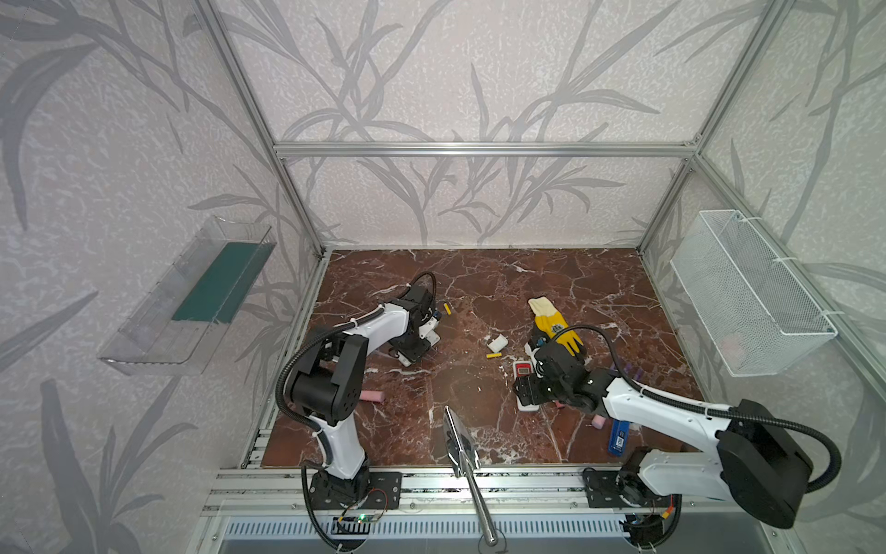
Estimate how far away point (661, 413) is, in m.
0.52
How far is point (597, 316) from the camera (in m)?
1.07
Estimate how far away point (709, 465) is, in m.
0.52
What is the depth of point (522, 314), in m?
1.07
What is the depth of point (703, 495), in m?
0.54
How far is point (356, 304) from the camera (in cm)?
109.6
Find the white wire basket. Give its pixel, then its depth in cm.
(738, 311), 81.8 cm
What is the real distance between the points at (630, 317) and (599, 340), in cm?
14.1
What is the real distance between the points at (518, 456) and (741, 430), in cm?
47.3
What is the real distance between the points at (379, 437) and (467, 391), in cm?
24.6
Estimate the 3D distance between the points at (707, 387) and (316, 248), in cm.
133.2
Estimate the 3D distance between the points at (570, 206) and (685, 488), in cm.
84.4
